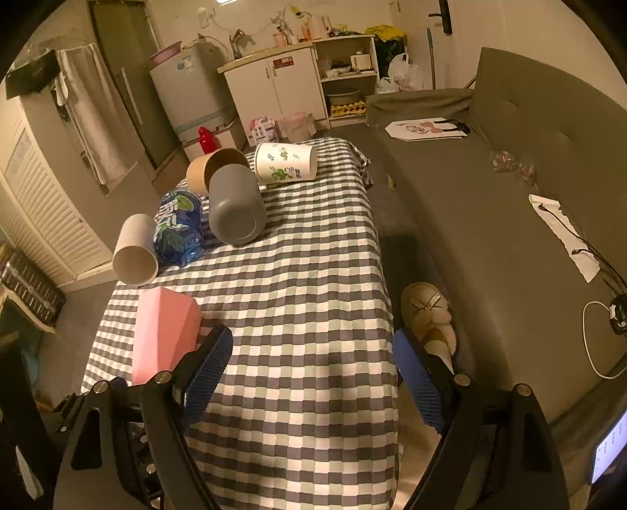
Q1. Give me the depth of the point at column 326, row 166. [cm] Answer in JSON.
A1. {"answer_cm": 37.1}

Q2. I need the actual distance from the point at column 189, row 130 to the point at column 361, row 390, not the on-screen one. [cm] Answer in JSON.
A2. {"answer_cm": 216.8}

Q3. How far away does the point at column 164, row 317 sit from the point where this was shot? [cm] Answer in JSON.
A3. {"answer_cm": 17.4}

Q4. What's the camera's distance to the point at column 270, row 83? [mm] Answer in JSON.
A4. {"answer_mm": 1471}

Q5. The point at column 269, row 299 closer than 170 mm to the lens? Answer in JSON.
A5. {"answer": false}

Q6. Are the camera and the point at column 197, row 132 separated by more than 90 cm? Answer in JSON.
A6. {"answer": true}

